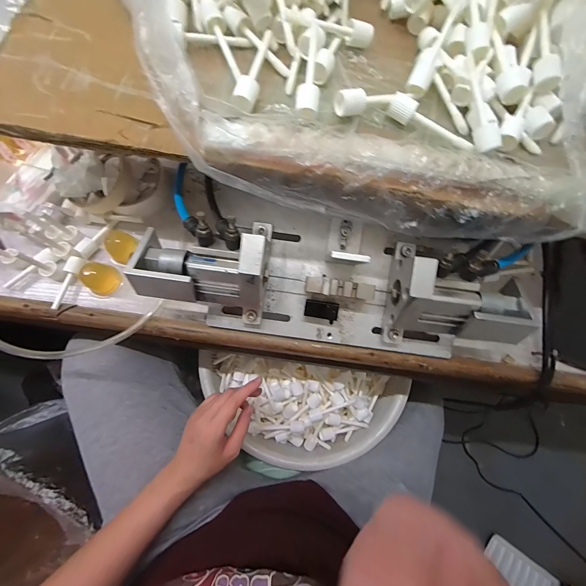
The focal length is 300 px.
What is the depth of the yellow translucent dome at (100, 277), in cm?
34.9
